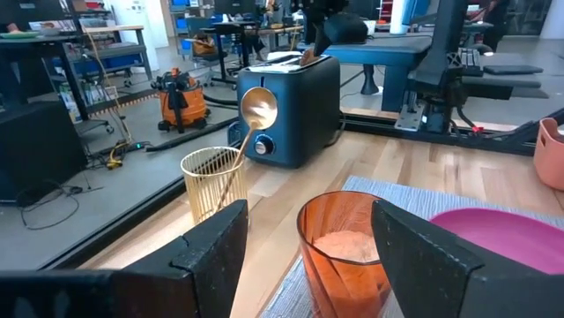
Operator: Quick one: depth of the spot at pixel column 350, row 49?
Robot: The z-distance from the camera to the spot at pixel column 350, row 49 is 100.0 cm.
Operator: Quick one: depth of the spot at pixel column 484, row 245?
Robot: The z-distance from the camera to the spot at pixel column 484, row 245 is 34.4 cm.
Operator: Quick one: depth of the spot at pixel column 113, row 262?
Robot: The z-distance from the camera to the spot at pixel column 113, row 262 is 34.5 cm.
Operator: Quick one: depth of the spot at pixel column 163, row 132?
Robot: The z-distance from the camera to the spot at pixel column 163, row 132 is 294.3 cm.
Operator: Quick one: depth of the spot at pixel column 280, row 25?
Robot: The z-distance from the camera to the spot at pixel column 280, row 25 is 475.5 cm.
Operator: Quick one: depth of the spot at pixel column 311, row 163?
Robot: The z-distance from the camera to the spot at pixel column 311, row 163 is 54.8 cm.
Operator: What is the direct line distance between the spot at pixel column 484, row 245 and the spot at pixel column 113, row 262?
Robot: The estimated distance from the spot at pixel column 113, row 262 to the spot at pixel column 484, row 245 is 45.2 cm.
